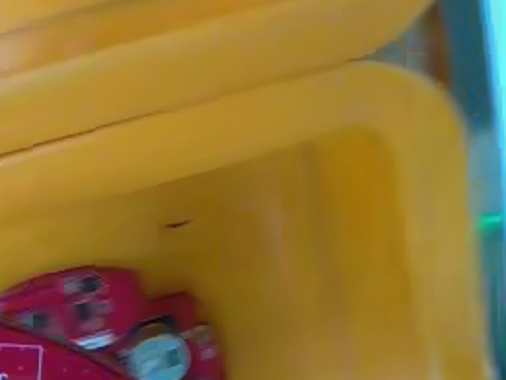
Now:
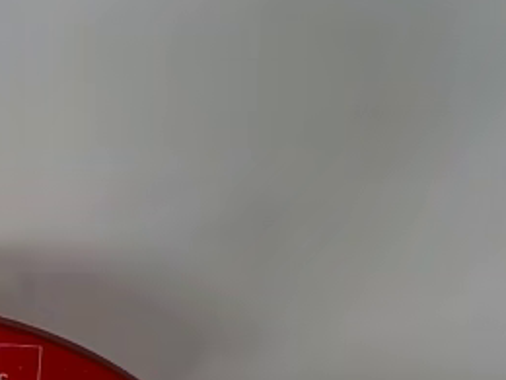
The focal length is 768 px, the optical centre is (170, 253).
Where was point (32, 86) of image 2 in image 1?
out of view
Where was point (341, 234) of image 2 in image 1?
out of view
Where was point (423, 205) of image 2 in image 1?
out of view
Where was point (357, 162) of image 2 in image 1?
out of view
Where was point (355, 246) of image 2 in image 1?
out of view
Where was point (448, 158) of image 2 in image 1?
out of view
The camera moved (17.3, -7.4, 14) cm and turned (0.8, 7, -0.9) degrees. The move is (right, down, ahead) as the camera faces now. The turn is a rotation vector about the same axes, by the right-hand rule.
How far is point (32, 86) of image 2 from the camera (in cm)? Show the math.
In image 1: out of view, so can't triangulate
Depth: about 10.5 cm
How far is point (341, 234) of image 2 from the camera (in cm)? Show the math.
In image 1: out of view, so can't triangulate
Depth: about 12.3 cm
